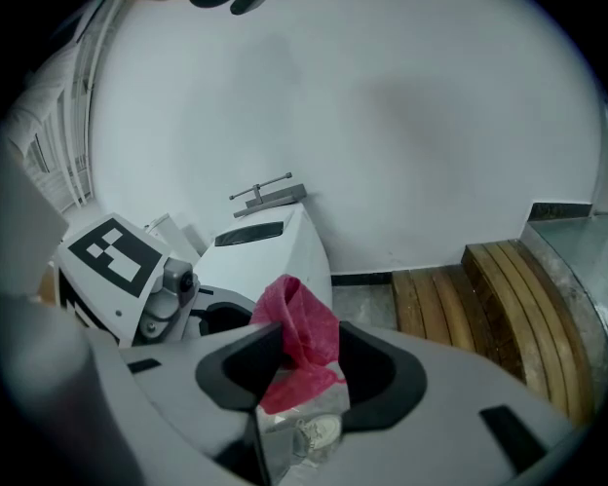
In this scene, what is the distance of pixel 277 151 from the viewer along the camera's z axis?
478 mm

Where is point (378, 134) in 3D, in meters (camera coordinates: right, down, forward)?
(0.222, -0.330, 0.358)

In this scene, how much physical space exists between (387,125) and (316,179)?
11.50 inches

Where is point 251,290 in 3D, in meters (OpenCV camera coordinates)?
(-0.101, 0.092, 0.268)

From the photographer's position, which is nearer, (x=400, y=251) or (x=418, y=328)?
(x=418, y=328)

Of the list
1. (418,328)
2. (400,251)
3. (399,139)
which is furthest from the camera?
(400,251)

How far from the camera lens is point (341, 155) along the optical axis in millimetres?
430

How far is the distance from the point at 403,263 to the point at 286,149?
0.680 metres

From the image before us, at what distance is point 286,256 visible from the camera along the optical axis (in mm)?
299

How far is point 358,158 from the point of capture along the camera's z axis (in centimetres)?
42.1

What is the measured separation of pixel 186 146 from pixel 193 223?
0.482m

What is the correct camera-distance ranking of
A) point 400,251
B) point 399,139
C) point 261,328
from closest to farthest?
point 261,328, point 399,139, point 400,251

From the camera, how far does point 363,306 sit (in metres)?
0.653

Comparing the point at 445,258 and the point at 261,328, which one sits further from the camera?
the point at 445,258

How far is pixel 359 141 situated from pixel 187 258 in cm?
107.5

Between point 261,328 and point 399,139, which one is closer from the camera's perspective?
point 261,328

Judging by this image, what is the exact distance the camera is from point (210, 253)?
18.18 inches

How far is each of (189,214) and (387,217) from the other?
1.090 metres

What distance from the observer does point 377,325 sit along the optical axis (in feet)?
1.807

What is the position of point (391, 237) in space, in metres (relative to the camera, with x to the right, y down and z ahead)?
(0.356, -0.025, 0.545)

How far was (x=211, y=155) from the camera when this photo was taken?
0.540 metres

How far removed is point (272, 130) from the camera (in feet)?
1.437

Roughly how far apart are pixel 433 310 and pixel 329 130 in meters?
0.729
